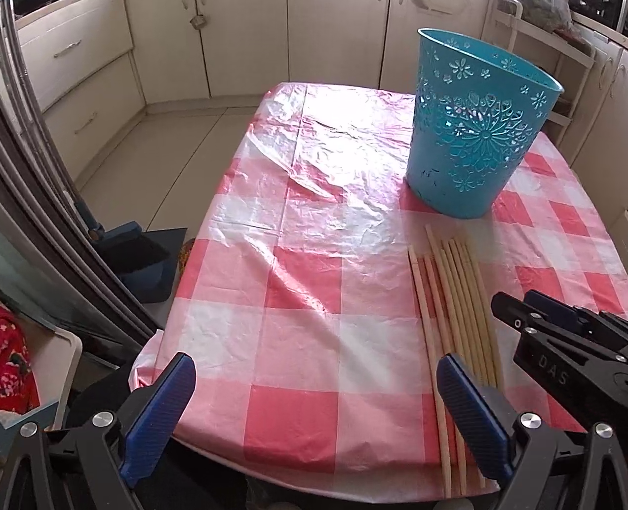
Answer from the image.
dist the chopsticks at <452, 315> to the spot at pixel <262, 473>?
Answer:
About 17.3 centimetres
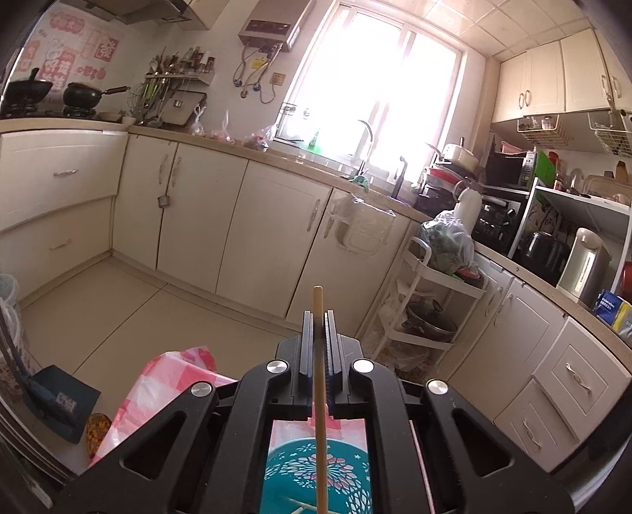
dist the spot at pixel <261, 104> to the white trolley rack at <430, 312>?
Answer:
About 151.5 centimetres
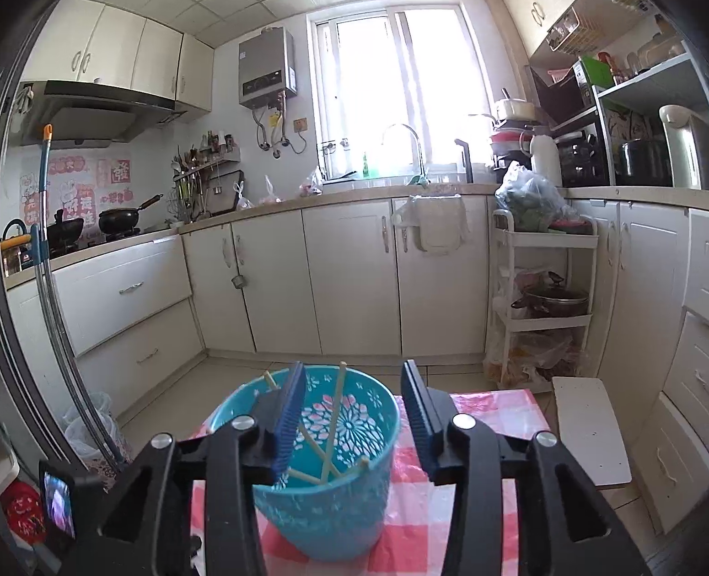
dist the teal plastic basket at <326, 497> to the spot at pixel <486, 98>?
Answer:
About 195.3 centimetres
